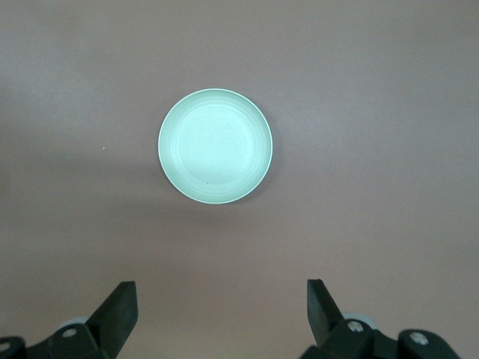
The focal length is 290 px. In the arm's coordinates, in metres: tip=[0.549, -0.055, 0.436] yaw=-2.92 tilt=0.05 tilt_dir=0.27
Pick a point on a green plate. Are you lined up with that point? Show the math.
Green plate: at (215, 141)
Going straight down, the gripper lands at: (244, 185)
Error right in the picture ~ -0.059 m
Error up in the picture ~ 0.089 m
Picture right, in the arm's axes = (cos(yaw), sin(yaw)) = (cos(-2.92), sin(-2.92)) = (-0.976, -0.220)
Picture up, in the arm's axes = (-sin(yaw), cos(yaw)) = (0.220, -0.976)
Move = error right * picture right + error up * picture up = -0.059 * (-0.976, -0.220) + 0.089 * (0.220, -0.976) = (0.077, -0.074) m
New position = tip + move = (0.549, -0.055) + (0.077, -0.074) = (0.626, -0.129) m
Length of the move = sqrt(0.077**2 + (-0.074)**2) = 0.107 m
Lined up (within 0.02 m)? 0.107 >= 0.02, so no
